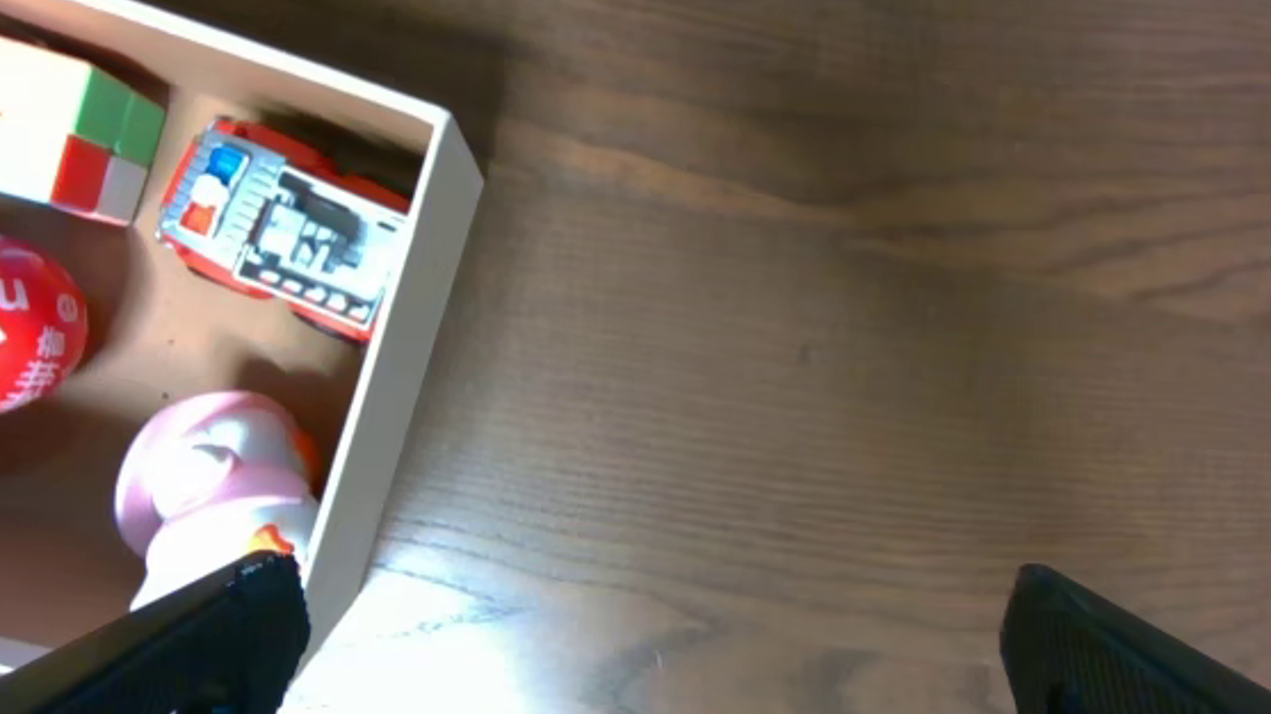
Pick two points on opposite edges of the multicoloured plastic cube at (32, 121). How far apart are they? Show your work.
Real span ≈ 4.9 cm
Edges: (13, 194), (52, 51)
Span in the image = sqrt((52 - 13)^2 + (194 - 51)^2) = 148 px
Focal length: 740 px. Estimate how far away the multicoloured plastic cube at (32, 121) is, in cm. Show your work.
Distance = focal length * real span / span in the image = 740 * 4.9 / 148 = 24.5 cm
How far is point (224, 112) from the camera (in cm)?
29.8
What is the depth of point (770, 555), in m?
0.330
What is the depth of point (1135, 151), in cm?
34.6
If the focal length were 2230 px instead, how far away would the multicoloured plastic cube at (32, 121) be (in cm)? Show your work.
Distance = focal length * real span / span in the image = 2230 * 4.9 / 148 = 73.8 cm
